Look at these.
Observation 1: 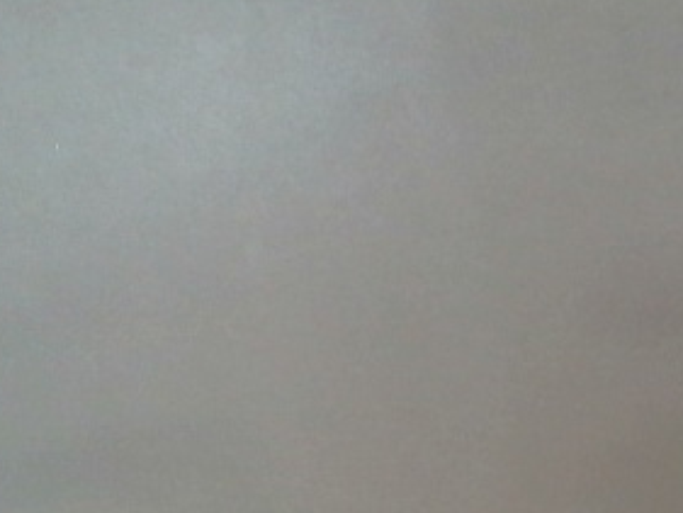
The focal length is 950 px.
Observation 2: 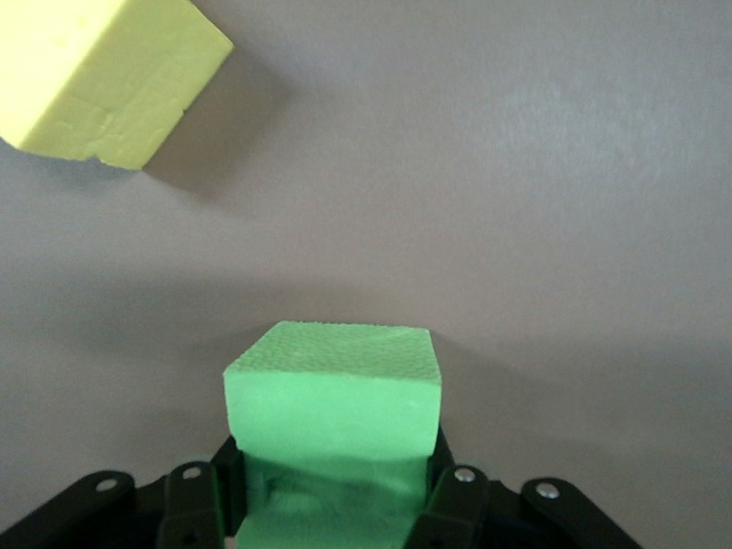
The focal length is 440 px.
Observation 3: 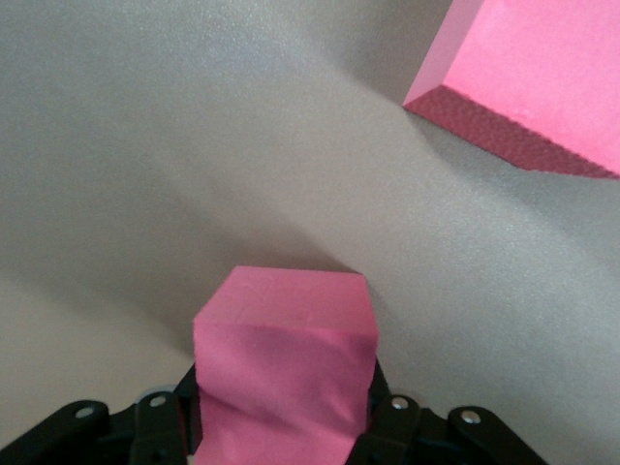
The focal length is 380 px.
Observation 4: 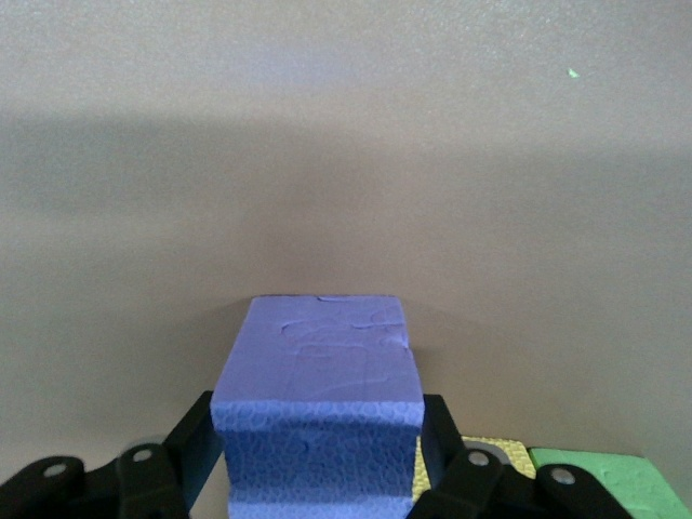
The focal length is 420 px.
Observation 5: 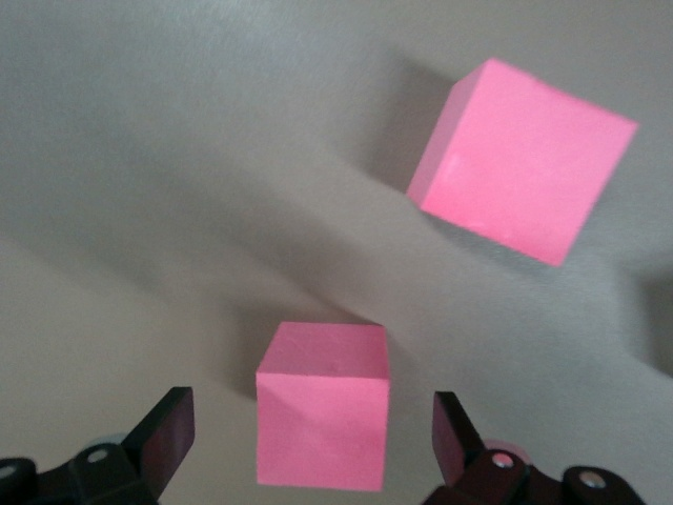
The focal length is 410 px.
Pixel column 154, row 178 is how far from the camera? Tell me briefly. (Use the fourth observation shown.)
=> 5.8 in, roughly.
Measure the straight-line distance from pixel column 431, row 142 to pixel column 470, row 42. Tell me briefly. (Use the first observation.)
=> It's about 2.5 in.
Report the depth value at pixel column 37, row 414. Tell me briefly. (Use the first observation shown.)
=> Around 26.2 in.
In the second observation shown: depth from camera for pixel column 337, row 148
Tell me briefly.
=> 6.7 in.
